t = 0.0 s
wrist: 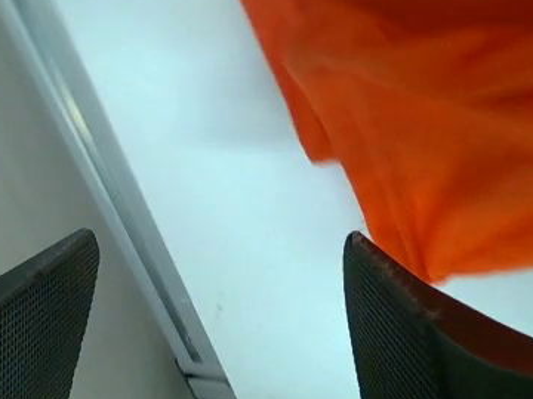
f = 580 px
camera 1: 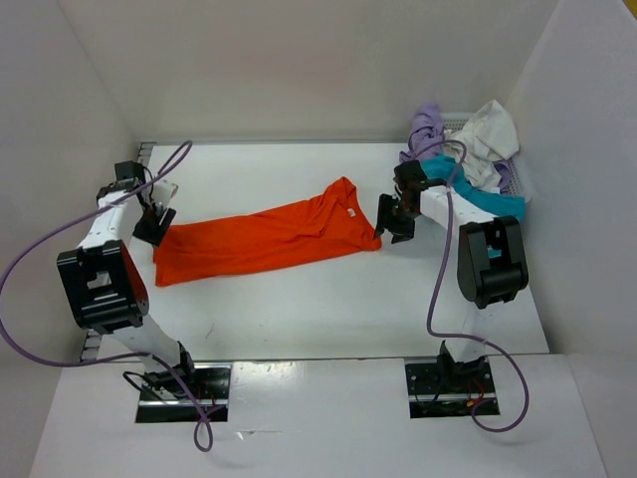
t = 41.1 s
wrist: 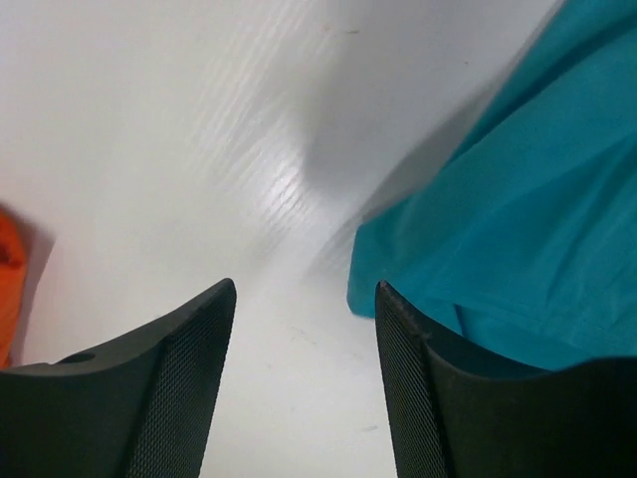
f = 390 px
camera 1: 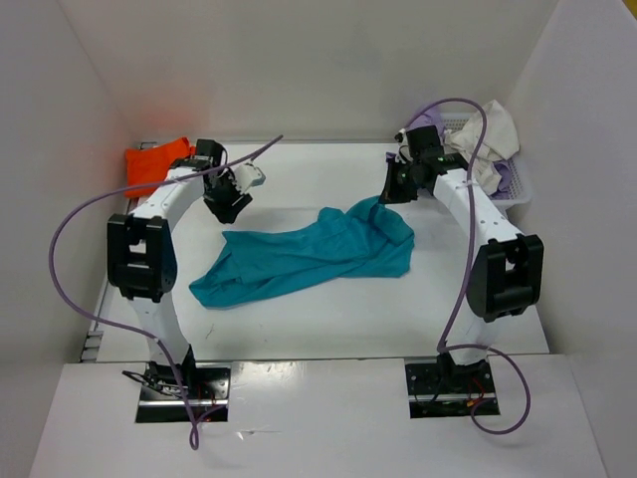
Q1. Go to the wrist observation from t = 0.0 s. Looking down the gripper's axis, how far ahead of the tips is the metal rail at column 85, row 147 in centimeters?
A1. Around 10.3 centimetres forward.

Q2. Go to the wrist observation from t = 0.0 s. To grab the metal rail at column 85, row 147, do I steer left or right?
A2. My answer: left.

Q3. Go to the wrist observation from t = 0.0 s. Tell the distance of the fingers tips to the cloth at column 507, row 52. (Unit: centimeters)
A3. Around 10.3 centimetres to the cloth at column 507, row 52.

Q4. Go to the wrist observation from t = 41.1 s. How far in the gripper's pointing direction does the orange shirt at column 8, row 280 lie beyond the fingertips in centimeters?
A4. 4.5 centimetres.

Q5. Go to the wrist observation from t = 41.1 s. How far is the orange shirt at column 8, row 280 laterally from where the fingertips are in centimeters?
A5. Maybe 17.8 centimetres left.

